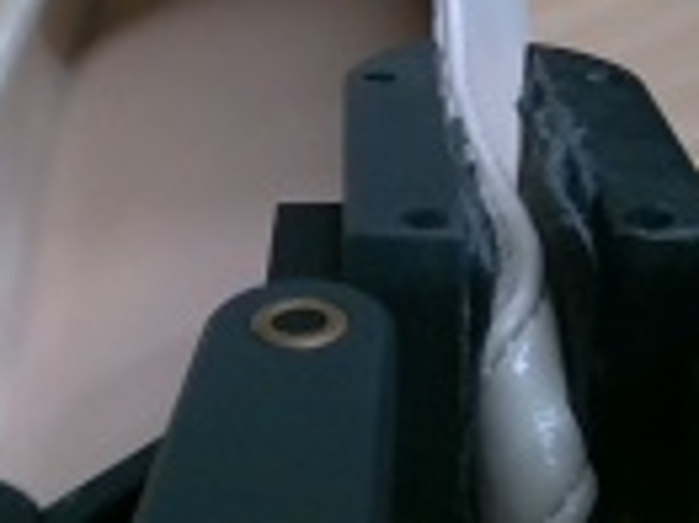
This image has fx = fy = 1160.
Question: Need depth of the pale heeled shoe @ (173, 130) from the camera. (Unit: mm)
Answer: 183 millimeters

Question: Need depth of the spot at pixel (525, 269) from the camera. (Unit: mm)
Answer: 94 millimeters

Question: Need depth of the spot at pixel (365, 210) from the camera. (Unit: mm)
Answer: 83 millimeters

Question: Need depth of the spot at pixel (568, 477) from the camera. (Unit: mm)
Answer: 84 millimeters

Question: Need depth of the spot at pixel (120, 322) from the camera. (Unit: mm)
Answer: 176 millimeters

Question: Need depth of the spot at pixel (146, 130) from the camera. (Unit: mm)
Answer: 184 millimeters

